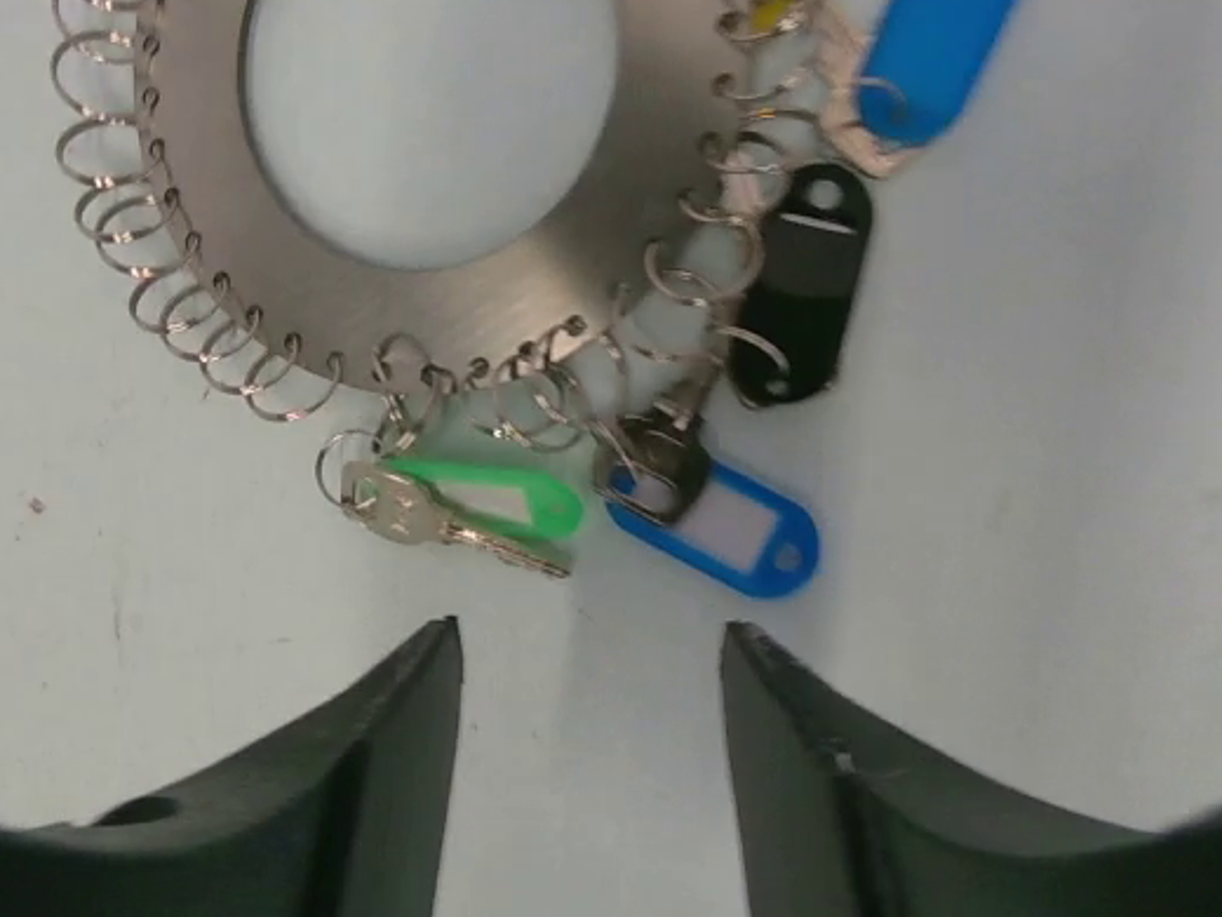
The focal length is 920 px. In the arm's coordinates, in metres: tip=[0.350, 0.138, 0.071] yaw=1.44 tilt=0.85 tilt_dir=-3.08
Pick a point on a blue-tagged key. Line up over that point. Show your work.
Blue-tagged key: pixel (945, 19)
Where the gripper would land: (647, 601)
Error right in the picture ≈ 0.060 m
Error up in the picture ≈ 0.115 m
Picture right, in the arm's axes = (cos(yaw), sin(yaw)) = (cos(1.44), sin(1.44)) = (0.130, 0.991)
Picture up, in the arm's axes = (-sin(yaw), cos(yaw)) = (-0.991, 0.130)
Move = error right · picture right + error up · picture up = 0.060 · (0.130, 0.991) + 0.115 · (-0.991, 0.130) = (-0.106, 0.074) m
Target = tip + move = (0.350, 0.138) + (-0.106, 0.074) = (0.244, 0.212) m
Length of the move = √((-0.106)² + 0.074²) = 0.129 m
Lined up before the move (within 0.02 m)? 0.129 ≥ 0.02, so no
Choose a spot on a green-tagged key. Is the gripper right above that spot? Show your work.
Green-tagged key: pixel (522, 501)
Where the gripper would land: (647, 601)
Error right in the picture ≈ -0.026 m
Error up in the picture ≈ 0.022 m
Picture right, in the arm's axes = (cos(yaw), sin(yaw)) = (cos(1.44), sin(1.44)) = (0.130, 0.991)
Picture up, in the arm's axes = (-sin(yaw), cos(yaw)) = (-0.991, 0.130)
Move = error right · picture right + error up · picture up = -0.026 · (0.130, 0.991) + 0.022 · (-0.991, 0.130) = (-0.025, -0.023) m
Target = tip + move = (0.350, 0.138) + (-0.025, -0.023) = (0.325, 0.115) m
Length of the move = √((-0.025)² + (-0.023)²) = 0.034 m
Lined up (within 0.02 m)? 0.034 ≥ 0.02, so no
